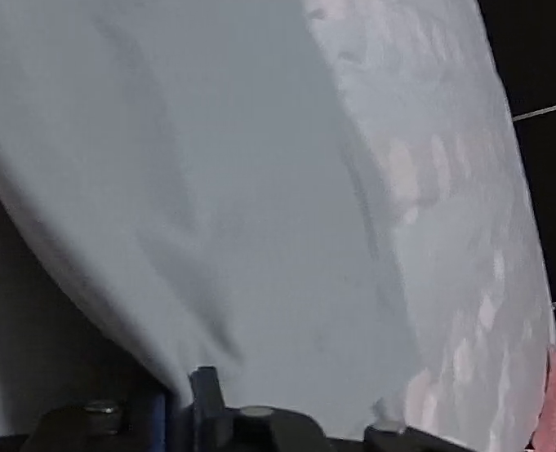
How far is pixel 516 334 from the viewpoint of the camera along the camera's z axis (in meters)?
0.867

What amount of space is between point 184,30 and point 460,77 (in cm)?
74.7

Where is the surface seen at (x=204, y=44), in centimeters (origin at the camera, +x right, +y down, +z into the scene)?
(-2.5, -6.5, 21.1)

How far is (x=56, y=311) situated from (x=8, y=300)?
0.013 metres

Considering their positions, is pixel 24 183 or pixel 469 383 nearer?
pixel 24 183

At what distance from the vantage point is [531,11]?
2.144 metres

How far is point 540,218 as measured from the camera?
7.325 ft

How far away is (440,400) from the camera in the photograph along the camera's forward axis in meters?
0.476

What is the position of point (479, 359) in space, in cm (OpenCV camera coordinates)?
(22.0, 14.1, 62.5)

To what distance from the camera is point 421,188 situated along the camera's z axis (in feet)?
1.761

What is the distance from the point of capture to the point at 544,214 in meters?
2.226

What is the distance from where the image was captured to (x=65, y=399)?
157mm

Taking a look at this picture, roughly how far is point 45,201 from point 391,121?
15.98 inches

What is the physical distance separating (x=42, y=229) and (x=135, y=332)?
0.032m

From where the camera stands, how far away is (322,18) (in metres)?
0.415

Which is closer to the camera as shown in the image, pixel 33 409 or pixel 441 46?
pixel 33 409

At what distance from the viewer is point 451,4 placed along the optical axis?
3.339ft

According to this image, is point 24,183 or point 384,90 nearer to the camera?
point 24,183

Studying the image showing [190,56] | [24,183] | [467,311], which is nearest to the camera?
[24,183]

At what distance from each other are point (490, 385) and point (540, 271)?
768 millimetres

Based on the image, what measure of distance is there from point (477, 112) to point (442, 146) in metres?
0.342

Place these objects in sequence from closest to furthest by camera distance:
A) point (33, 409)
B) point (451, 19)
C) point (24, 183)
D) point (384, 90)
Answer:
1. point (24, 183)
2. point (33, 409)
3. point (384, 90)
4. point (451, 19)

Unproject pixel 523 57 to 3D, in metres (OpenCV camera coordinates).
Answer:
(0.973, -0.647, 2.192)
